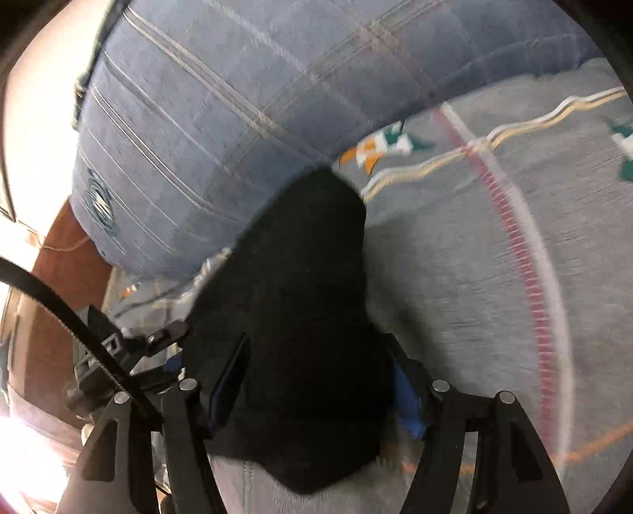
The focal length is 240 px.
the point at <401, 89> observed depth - 6.9 in.
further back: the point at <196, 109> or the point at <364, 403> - The point at <196, 109>.
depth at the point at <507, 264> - 3.7 in.
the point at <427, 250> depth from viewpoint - 5.4 in.
